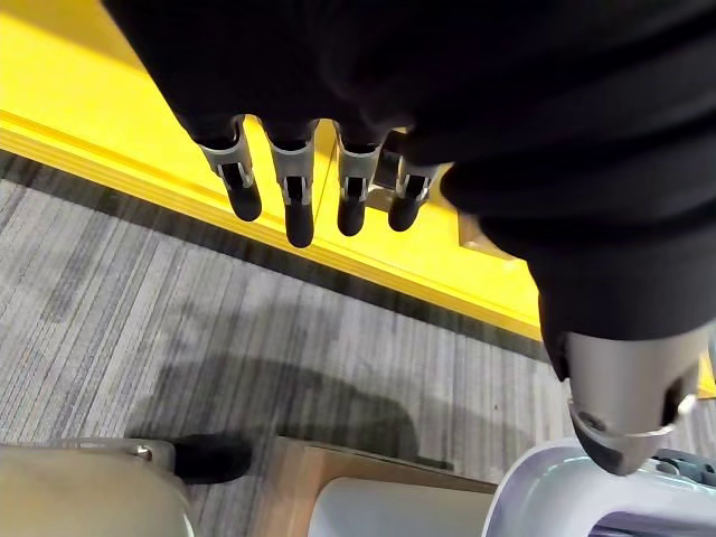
camera range to the point at (686, 370) ... 8 centimeters
lens-to-point at (53, 96) distance ... 38 centimeters
the point at (657, 519) camera distance ... 13 centimeters
